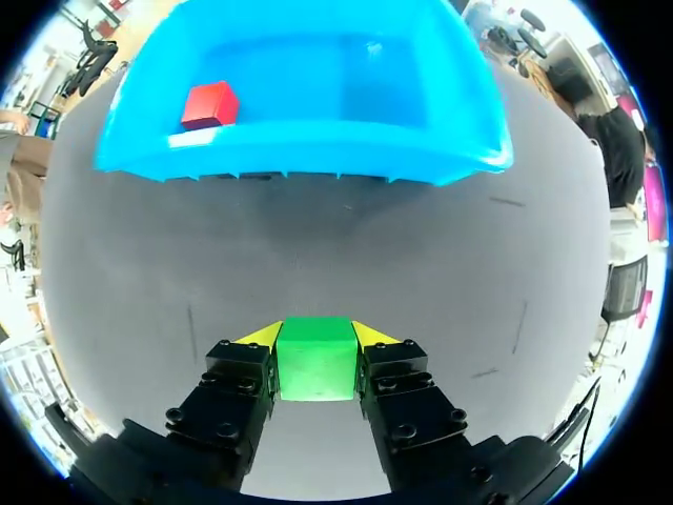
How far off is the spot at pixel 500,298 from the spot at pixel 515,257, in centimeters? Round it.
The distance is about 4 cm.
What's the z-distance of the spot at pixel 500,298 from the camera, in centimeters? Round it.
About 14 cm from the camera.
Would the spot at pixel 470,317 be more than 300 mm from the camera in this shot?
no
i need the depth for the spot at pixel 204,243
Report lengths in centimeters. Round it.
Its depth is about 15 cm.
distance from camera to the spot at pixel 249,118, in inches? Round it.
The spot at pixel 249,118 sits about 6 in away.
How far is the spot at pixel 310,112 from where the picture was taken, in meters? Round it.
Looks like 0.14 m.
